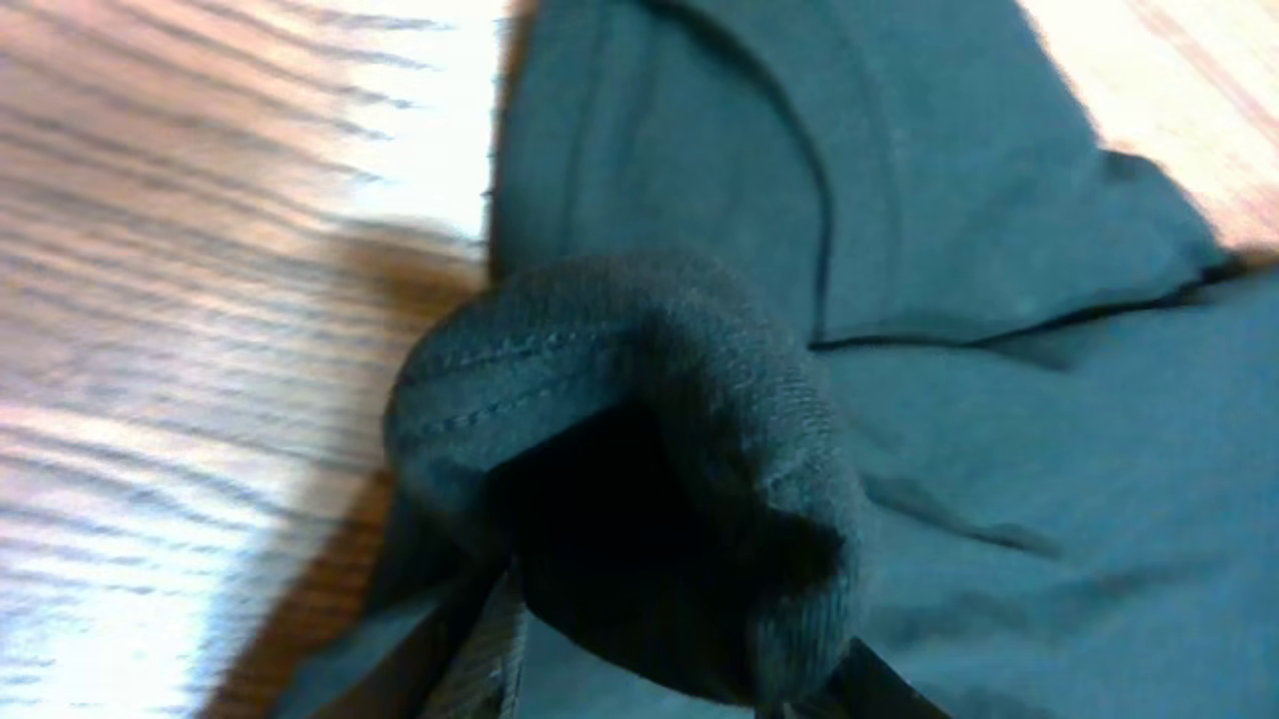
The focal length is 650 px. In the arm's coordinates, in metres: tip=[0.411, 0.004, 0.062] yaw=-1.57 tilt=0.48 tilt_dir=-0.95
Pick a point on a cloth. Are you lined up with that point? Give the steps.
Cloth: pixel (872, 390)
Where the gripper would land: (524, 448)
Error right in the image ≈ 0.095 m
Error up in the image ≈ 0.010 m
Image right, in the arm's axes = (cos(yaw), sin(yaw)) = (cos(-1.57), sin(-1.57)) = (0.001, -1.000)
Image up, in the arm's axes = (-sin(yaw), cos(yaw)) = (1.000, 0.001)
Move = error right × image right + error up × image up = 0.095 × (0.001, -1.000) + 0.010 × (1.000, 0.001) = (0.010, -0.095) m
Goal = tip + move = (0.411, 0.004) + (0.010, -0.095) = (0.421, -0.091) m
Length of the move = √(0.010² + (-0.095)²) = 0.096 m
Lined up (within 0.02 m)? 0.096 ≥ 0.02, so no
